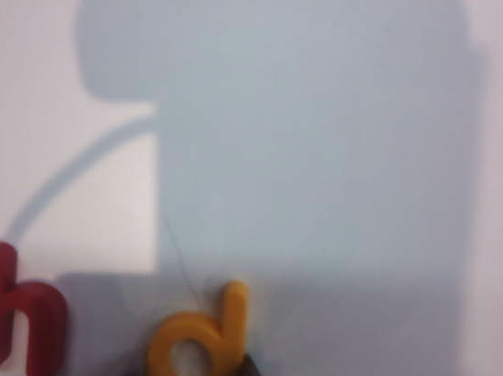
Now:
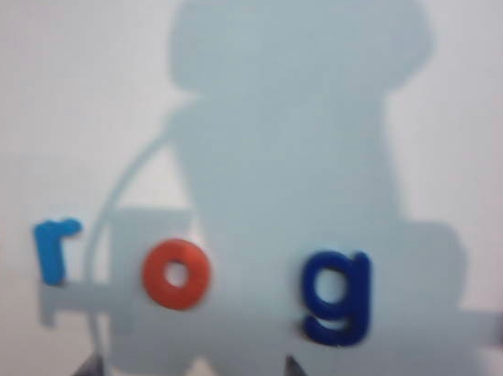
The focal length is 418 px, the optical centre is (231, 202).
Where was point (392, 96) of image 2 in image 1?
out of view
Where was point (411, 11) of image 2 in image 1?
out of view
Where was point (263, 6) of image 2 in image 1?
out of view
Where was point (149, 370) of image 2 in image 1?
out of view
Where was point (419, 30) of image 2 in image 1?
out of view
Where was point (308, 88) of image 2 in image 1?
out of view
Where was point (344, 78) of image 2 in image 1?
out of view
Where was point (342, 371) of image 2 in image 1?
out of view
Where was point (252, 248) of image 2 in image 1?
out of view
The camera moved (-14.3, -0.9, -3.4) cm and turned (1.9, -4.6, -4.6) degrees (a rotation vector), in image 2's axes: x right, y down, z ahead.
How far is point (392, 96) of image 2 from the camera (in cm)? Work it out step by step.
In image 1: out of view, so can't triangulate
Estimated depth ≈ 13.7 cm
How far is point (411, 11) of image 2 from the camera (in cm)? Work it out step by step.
In image 1: out of view, so can't triangulate
Estimated depth ≈ 13.3 cm
